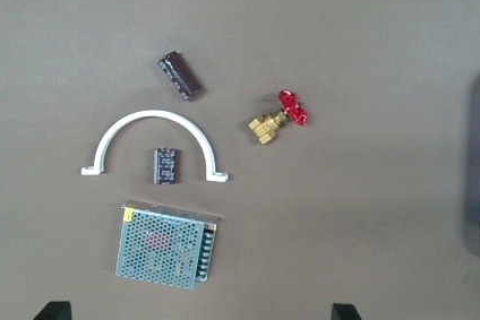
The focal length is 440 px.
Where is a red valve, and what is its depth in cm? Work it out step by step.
Position in the image: (297, 112)
Edges: (282, 90), (303, 123)
Apparent size = sqrt((303 - 282)**2 + (123 - 90)**2) = 39 px
Real size ~ 5.0 cm
Distance from the camera = focal length * real size / apparent size = 440 * 5.0 / 39 = 56.4 cm
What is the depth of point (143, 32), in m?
0.588
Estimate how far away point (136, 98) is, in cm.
60.2
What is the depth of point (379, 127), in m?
0.595
